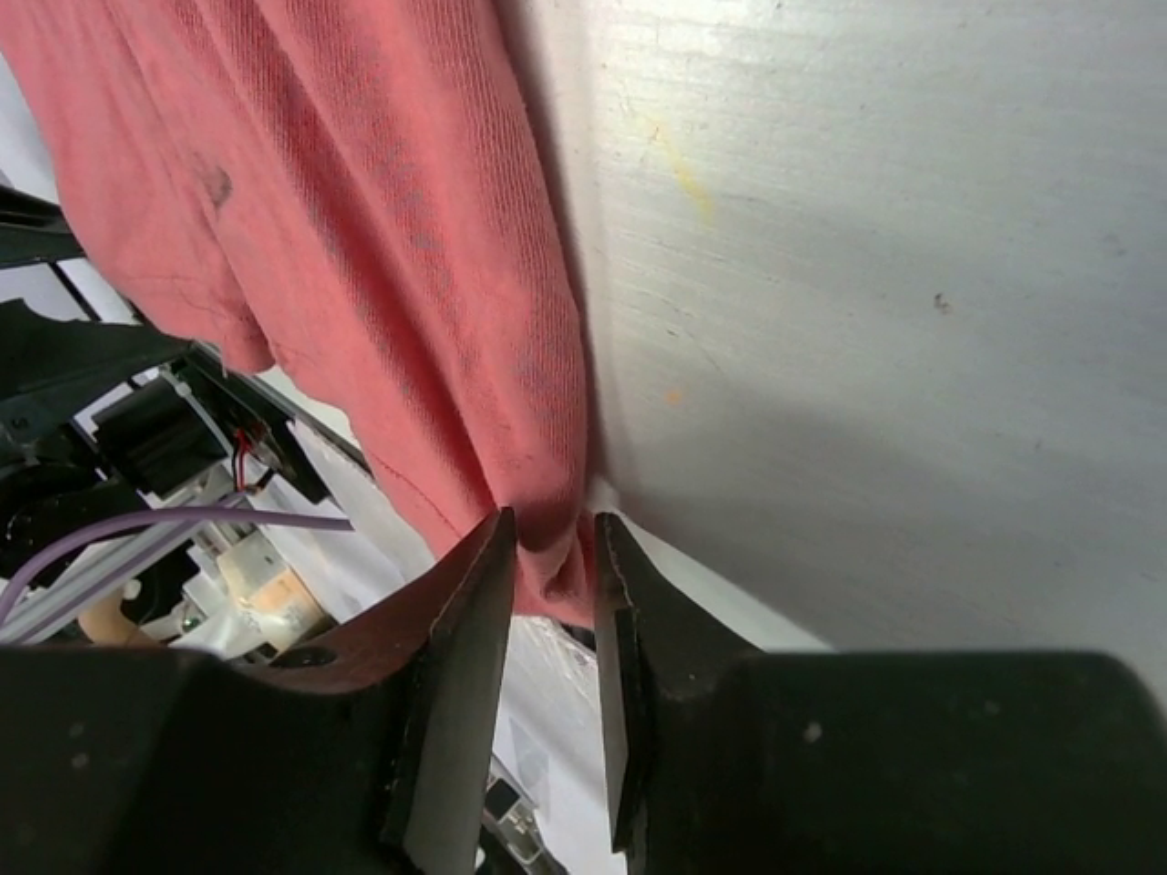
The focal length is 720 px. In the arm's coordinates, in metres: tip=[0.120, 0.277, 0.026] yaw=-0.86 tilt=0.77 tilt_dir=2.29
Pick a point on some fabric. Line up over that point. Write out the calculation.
Fabric: at (301, 177)
Spot straight below the gripper: (558, 523)
Error right in the picture ≈ -0.066 m
Error up in the picture ≈ 0.053 m
Picture right, in the arm's axes = (cos(yaw), sin(yaw)) = (cos(-0.86), sin(-0.86)) = (0.652, -0.758)
Picture up, in the arm's axes = (-sin(yaw), cos(yaw)) = (0.758, 0.652)
Move = error right × picture right + error up × picture up = -0.066 × (0.652, -0.758) + 0.053 × (0.758, 0.652) = (-0.003, 0.085) m
Target = tip + move = (0.120, 0.277) + (-0.003, 0.085) = (0.117, 0.362) m
Length of the move = √((-0.003)² + 0.085²) = 0.085 m
Lined up to begin with (within 0.02 m)? 0.085 ≥ 0.02, so no
